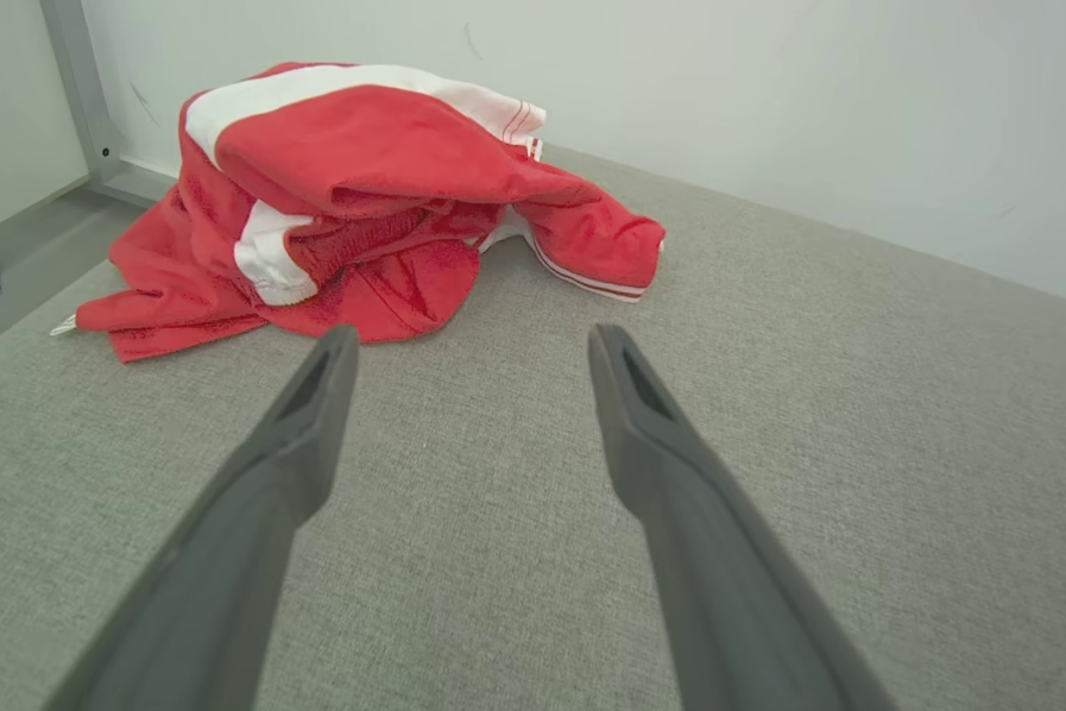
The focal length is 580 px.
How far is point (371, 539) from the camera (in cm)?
19.6
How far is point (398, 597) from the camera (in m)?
0.185
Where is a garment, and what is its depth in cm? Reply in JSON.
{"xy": [359, 175], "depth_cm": 20.2}
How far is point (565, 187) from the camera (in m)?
0.261
